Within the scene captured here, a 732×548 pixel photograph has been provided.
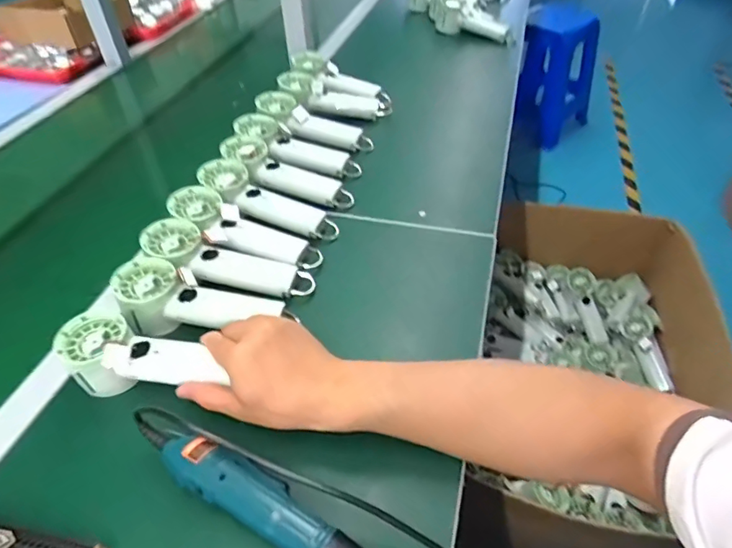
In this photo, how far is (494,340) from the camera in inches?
44.23

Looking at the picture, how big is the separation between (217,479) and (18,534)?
15.5 cm

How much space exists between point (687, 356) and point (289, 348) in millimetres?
1268

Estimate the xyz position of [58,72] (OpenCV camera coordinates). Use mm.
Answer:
(-658, -432, 1059)

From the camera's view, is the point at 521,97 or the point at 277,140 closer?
the point at 277,140

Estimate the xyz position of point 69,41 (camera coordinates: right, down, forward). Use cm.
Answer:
(-66.3, -52.1, 110.9)

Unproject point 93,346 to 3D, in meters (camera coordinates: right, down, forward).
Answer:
(-0.260, 0.069, 0.472)

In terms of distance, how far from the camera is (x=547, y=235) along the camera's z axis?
132.8 cm

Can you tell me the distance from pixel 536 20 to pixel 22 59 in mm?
2097

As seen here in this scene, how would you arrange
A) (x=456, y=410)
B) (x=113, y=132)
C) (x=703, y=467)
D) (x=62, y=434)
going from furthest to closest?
(x=113, y=132) > (x=62, y=434) > (x=456, y=410) > (x=703, y=467)

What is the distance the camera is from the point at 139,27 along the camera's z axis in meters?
1.227

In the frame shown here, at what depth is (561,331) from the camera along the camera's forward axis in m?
1.203

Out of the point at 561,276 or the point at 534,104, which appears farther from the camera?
the point at 534,104

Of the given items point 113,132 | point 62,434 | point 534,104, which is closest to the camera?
point 62,434

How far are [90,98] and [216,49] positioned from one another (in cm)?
111.3

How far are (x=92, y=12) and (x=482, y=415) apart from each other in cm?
116.0

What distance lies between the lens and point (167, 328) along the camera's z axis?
0.526m

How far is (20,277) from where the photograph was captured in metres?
0.730

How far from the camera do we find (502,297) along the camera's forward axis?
1.208m

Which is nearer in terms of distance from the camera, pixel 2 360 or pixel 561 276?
pixel 2 360

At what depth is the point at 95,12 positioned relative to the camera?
1050mm

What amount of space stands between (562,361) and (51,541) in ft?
3.216

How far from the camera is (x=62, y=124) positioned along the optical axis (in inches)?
44.34
